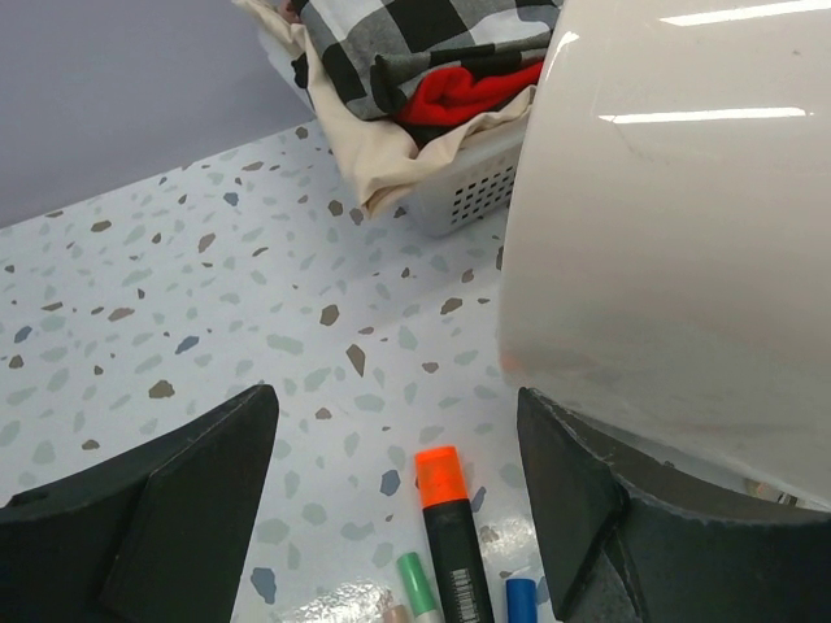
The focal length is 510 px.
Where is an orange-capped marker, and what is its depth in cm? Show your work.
Pixel: (453, 532)
Edges: (429, 542), (476, 532)
Size in pixels = sqrt((476 - 429)**2 + (542 - 532)**2) = 48 px
True size ~ 2.6 cm
Distance from the camera = focal length * true size / size in pixels = 510 * 2.6 / 48 = 27.6 cm
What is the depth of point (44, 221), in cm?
47.4
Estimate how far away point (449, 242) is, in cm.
40.8
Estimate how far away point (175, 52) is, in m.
0.443
